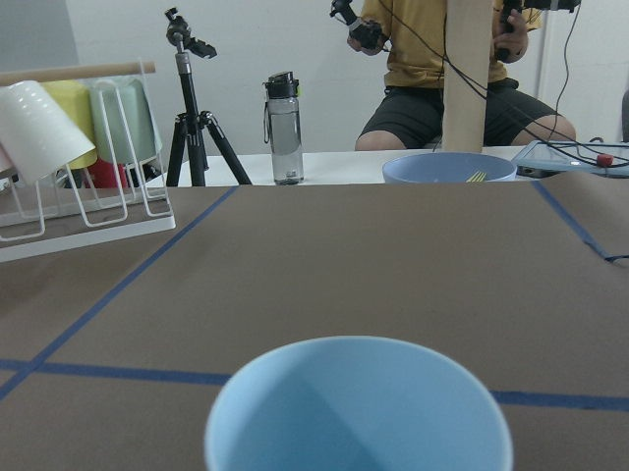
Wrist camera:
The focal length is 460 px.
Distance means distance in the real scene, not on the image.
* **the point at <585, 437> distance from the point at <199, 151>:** 85.2 cm.
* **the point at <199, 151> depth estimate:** 97.3 cm.
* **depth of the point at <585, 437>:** 31.5 cm.
